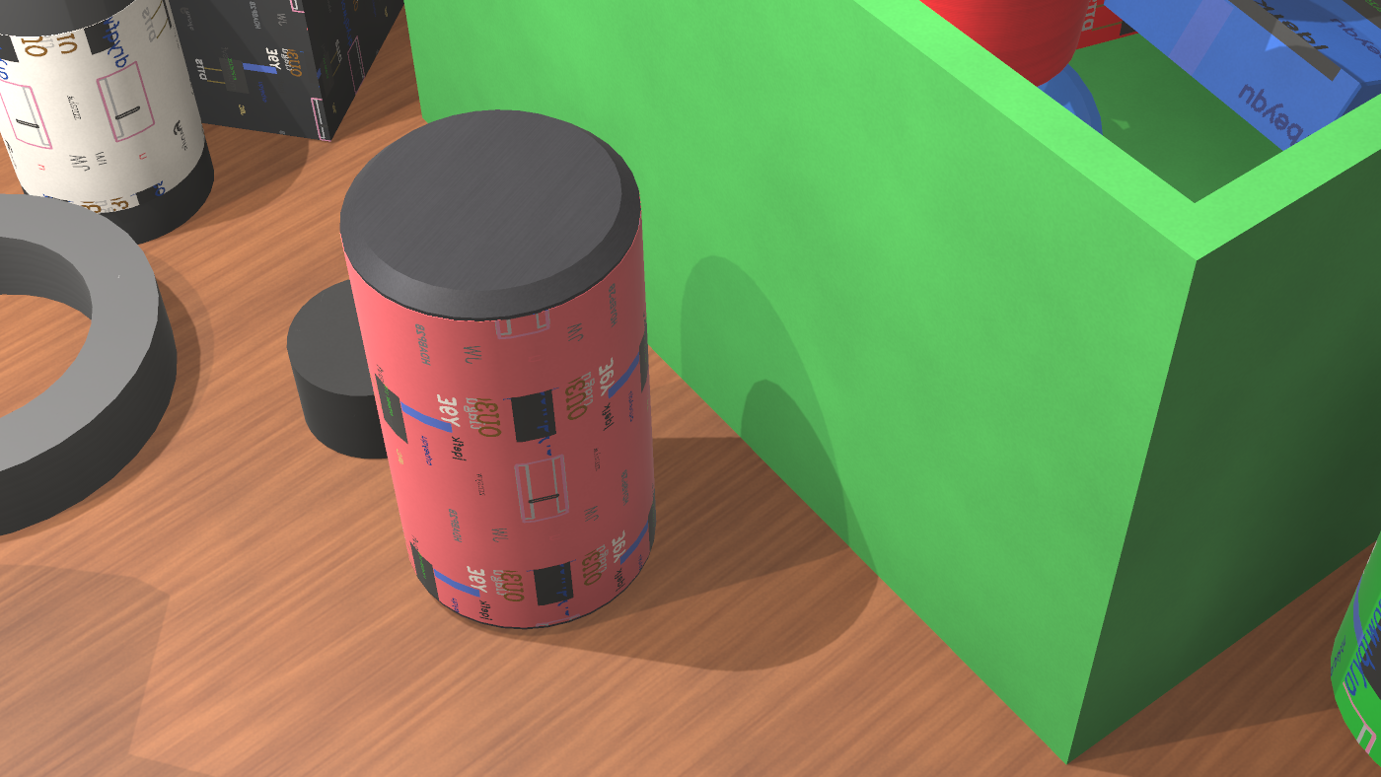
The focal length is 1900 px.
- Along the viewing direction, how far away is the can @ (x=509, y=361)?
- Around 40.5 cm.
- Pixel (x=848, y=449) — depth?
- Around 47.4 cm.
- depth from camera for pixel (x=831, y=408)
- Around 47.2 cm.
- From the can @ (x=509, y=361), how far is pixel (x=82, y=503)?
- Around 17.1 cm.
